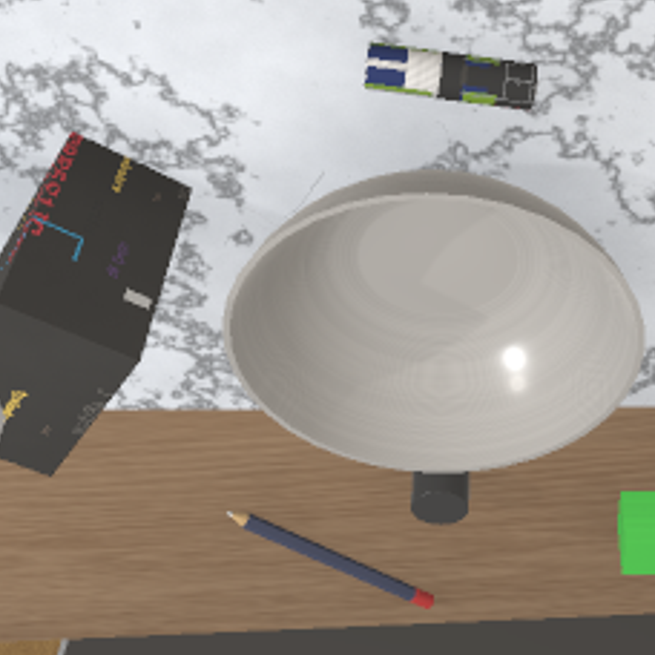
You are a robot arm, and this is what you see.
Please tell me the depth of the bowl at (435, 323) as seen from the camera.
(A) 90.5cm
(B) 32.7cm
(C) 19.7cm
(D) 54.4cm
D

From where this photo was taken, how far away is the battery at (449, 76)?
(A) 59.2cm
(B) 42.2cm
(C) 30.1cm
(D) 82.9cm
B

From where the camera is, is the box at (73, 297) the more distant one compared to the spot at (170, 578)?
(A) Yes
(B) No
B

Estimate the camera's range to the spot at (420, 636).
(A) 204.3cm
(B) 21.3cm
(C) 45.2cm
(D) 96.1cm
D

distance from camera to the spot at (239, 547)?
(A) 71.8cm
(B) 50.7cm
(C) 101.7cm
A

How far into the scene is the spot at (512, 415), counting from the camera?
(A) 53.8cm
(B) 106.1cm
A

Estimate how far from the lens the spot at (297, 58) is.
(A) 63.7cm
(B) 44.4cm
B

